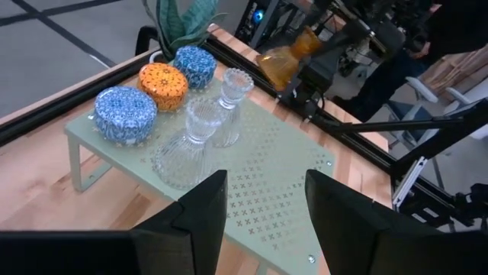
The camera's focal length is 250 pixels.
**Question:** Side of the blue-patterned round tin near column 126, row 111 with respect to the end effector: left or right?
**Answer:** left

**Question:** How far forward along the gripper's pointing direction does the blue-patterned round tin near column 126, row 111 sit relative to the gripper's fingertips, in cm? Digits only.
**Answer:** 15.7

